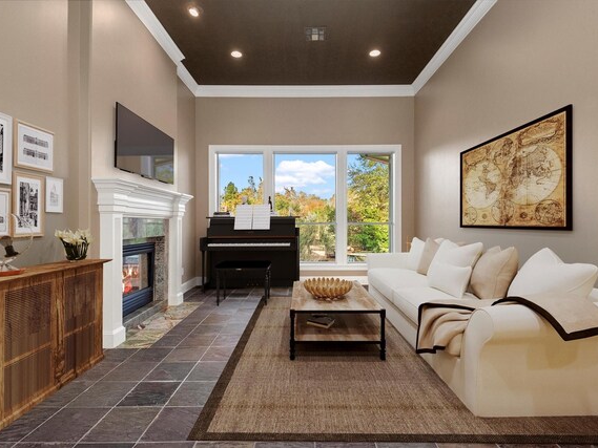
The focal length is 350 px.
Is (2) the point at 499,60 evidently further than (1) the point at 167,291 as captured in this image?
No

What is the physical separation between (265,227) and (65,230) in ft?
8.91

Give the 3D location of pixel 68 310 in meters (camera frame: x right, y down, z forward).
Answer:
(-1.50, 0.56, 2.31)

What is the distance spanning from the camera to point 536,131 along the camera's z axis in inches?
106

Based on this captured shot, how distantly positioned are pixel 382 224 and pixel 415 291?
2985mm

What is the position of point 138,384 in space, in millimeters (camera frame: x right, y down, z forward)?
(-1039, 1041, 2285)

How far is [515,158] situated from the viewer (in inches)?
117

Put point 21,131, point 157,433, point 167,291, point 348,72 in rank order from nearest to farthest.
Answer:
point 157,433 < point 21,131 < point 167,291 < point 348,72

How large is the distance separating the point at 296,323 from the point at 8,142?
7.85 feet

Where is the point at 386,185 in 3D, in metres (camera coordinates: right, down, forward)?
(1.49, -0.66, 5.91)

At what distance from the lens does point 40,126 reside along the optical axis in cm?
253

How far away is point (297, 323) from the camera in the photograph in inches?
117

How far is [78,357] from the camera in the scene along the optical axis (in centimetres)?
241

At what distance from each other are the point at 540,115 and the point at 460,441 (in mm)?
2401

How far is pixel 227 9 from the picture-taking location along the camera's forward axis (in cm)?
360

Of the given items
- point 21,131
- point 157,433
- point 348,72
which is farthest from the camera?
point 348,72

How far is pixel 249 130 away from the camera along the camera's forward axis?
18.7ft

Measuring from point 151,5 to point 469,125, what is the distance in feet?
11.6

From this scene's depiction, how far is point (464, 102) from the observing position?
12.9ft

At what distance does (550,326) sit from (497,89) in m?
2.42

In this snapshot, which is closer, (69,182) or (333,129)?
(69,182)

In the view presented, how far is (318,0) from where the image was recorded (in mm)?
3450
